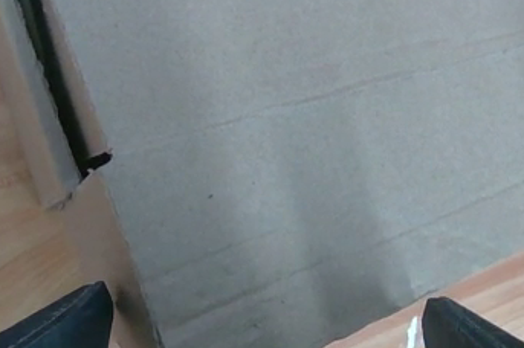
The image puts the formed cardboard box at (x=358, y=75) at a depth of 16.1 centimetres.
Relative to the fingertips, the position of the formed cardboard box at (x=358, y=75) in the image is higher.
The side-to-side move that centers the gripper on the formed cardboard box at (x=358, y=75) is 2.4 centimetres right.
